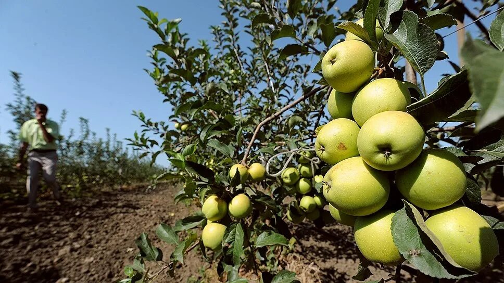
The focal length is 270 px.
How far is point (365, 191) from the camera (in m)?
0.295
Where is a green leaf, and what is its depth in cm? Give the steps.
Position in the image: (423, 245)
Edges: (395, 214), (452, 278)
Apparent size = √((452 - 395)² + (278 - 214)²) = 86 px
Actual size ≈ 8.3 cm
Depth = focal length × actual size / apparent size = 270 × 8.3 / 86 = 26.1 cm
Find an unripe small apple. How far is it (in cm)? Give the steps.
Position in the image: (379, 99)
Edges: (352, 109), (407, 88)
Apparent size = √((407 - 352)² + (109 - 88)²) = 59 px
Actual size ≈ 6.4 cm
Depth = focal length × actual size / apparent size = 270 × 6.4 / 59 = 29.3 cm
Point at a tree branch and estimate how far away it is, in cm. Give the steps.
Position in the image: (275, 116)
Edges: (241, 159), (324, 86)
Apparent size = √((324 - 241)² + (159 - 86)²) = 111 px
Actual size ≈ 21.0 cm
Depth = focal length × actual size / apparent size = 270 × 21.0 / 111 = 51.1 cm
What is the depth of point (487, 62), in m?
0.145
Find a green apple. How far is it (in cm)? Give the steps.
Position in the image: (464, 236)
Edges: (435, 211), (492, 259)
Apparent size = √((492 - 435)² + (259 - 211)²) = 75 px
Actual size ≈ 7.3 cm
Depth = focal length × actual size / apparent size = 270 × 7.3 / 75 = 26.3 cm
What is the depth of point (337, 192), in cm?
30.9
